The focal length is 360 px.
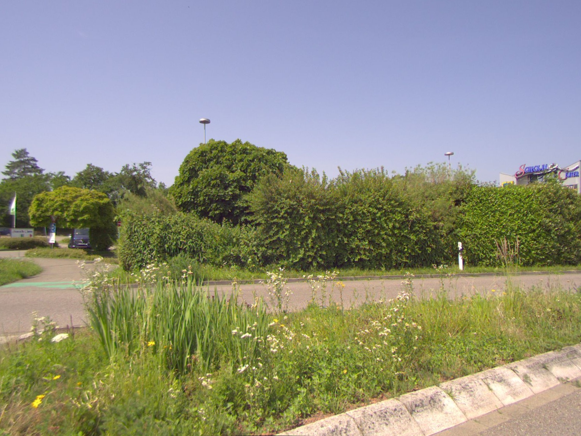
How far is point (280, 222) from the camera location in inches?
469

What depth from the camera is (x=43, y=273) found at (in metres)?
12.0

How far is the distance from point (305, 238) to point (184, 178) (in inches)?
241

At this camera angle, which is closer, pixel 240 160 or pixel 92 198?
pixel 240 160

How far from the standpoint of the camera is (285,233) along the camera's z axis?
11851 millimetres

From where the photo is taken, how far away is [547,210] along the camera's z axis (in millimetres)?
16120

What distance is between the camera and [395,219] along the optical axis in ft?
42.7

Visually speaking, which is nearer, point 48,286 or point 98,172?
point 48,286

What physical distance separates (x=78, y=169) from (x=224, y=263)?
3059 inches

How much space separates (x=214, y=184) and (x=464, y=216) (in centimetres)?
1032

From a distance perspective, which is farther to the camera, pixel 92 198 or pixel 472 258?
pixel 92 198

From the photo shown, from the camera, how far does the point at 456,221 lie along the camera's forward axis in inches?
596

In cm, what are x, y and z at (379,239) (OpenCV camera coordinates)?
(313, 73, 1279)

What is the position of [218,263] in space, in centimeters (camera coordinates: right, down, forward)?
(-240, 143, 1169)

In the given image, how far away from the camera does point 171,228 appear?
11.7m

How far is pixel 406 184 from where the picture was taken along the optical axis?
15.1 metres

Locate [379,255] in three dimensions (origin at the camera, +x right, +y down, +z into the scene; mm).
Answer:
(3160, 1282, 12955)

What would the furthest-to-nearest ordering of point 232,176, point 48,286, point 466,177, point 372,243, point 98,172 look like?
point 98,172 → point 466,177 → point 232,176 → point 372,243 → point 48,286

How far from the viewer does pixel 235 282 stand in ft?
33.4

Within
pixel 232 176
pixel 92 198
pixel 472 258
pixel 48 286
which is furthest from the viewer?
pixel 92 198

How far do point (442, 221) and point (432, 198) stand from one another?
3.04ft

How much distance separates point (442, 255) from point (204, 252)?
9324 millimetres

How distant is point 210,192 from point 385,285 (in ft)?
24.0
